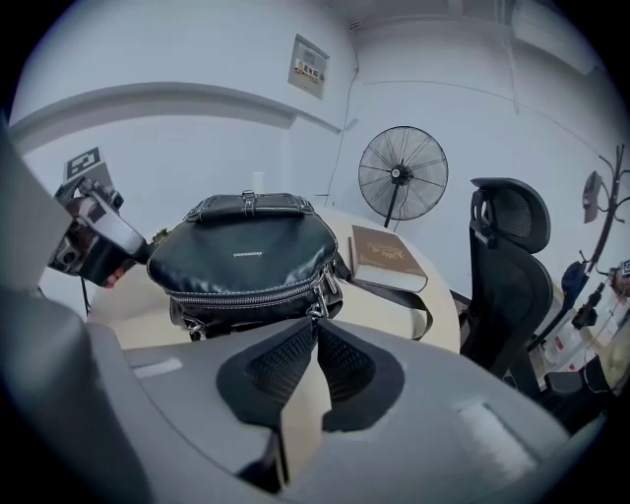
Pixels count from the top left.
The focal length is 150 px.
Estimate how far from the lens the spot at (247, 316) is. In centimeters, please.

Approximately 14.2 centimeters.

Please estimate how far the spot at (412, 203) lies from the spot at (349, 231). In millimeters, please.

1040 millimeters

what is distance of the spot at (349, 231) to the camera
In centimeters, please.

It's about 50.2 centimeters away.

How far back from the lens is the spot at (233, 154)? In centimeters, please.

Roughly 93.5 centimeters.

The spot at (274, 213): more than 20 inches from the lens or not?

no

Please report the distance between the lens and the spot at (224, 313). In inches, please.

I'd say 5.2 inches.

